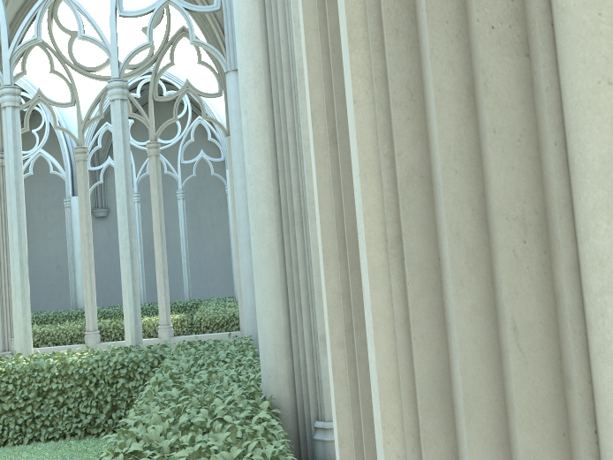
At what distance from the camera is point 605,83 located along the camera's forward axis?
757 millimetres

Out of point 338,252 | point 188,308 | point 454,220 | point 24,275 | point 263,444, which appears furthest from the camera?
point 188,308

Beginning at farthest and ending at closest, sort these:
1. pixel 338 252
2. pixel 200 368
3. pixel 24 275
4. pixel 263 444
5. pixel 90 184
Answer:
pixel 90 184, pixel 24 275, pixel 200 368, pixel 263 444, pixel 338 252

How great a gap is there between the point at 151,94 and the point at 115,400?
23.7ft

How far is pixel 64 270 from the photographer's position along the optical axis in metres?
25.9

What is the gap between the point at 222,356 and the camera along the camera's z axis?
6834 millimetres

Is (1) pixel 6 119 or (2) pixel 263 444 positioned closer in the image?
(2) pixel 263 444

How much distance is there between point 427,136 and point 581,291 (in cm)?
24

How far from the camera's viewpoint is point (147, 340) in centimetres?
1362

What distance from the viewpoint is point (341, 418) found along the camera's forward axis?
4.30 ft

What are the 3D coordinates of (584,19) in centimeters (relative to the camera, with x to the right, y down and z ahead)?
(27, -20, 77)

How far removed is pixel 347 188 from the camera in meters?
1.30

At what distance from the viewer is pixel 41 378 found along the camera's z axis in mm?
7950

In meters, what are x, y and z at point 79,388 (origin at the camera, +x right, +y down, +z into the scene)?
(-2.32, 1.63, 7.98)

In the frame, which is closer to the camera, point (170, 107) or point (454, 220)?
point (454, 220)

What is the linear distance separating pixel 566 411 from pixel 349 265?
0.53m

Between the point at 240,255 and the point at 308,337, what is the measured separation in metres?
4.86

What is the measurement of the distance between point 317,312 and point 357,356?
317 centimetres

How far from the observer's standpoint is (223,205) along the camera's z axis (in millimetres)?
26538

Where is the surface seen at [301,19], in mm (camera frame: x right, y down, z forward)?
(-9, -368, 1362)

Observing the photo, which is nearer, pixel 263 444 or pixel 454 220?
pixel 454 220

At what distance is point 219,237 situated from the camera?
26475 mm

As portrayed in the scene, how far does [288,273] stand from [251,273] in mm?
4639
